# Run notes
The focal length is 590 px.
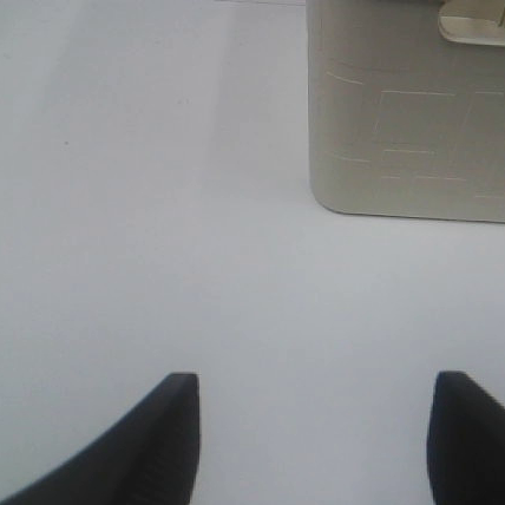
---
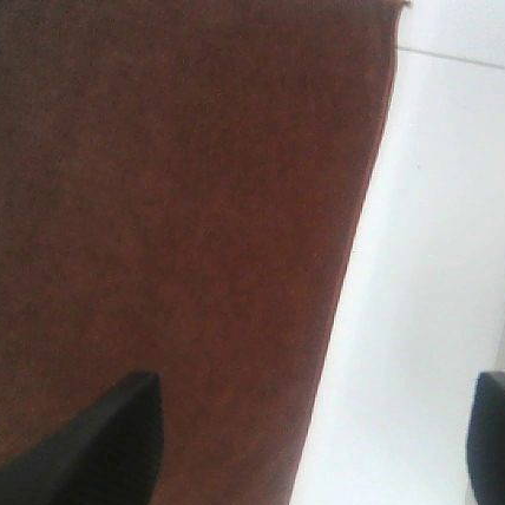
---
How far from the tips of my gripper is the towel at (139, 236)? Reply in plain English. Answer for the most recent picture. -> Straight-line range from the fingertips to the towel at (139, 236): 12.1 inches.
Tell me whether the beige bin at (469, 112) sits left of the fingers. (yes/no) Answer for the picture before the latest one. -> no
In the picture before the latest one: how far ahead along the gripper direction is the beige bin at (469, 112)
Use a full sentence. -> Along where the gripper points, the separation between its tips and the beige bin at (469, 112) is 10.5 inches.
